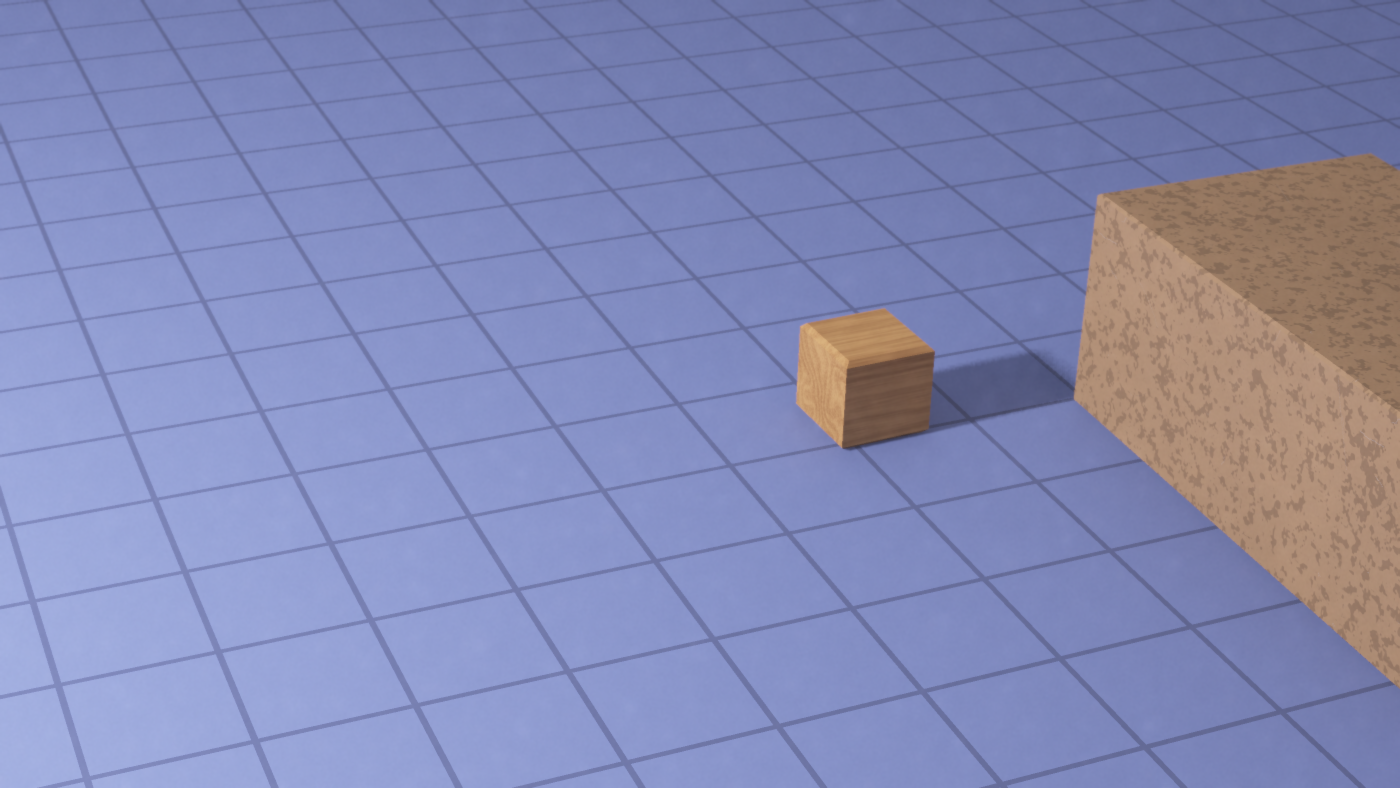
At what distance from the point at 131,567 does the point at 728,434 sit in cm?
16.8

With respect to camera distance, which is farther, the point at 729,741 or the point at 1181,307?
the point at 1181,307

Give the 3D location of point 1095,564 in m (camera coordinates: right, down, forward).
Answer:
(0.101, 0.044, 0.589)

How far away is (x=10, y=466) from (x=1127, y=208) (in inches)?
12.17

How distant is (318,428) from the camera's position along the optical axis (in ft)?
2.103

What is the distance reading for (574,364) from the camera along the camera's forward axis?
0.678 metres

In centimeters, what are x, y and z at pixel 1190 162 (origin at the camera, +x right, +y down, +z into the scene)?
(17.6, -8.3, 82.6)

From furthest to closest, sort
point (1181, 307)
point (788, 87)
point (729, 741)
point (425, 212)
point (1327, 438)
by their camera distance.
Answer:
point (788, 87), point (425, 212), point (1181, 307), point (1327, 438), point (729, 741)

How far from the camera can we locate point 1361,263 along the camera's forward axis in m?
0.598

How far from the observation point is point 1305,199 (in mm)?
634

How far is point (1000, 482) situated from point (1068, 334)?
3.73 inches

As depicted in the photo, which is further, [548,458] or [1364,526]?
[548,458]

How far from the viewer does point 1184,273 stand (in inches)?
23.64

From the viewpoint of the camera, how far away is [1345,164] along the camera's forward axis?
0.657m

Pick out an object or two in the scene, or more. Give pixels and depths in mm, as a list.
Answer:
- cube [864,378]: 628 mm

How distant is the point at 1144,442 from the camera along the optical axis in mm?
633

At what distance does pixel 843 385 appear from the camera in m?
0.628

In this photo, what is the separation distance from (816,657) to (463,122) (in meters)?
0.353
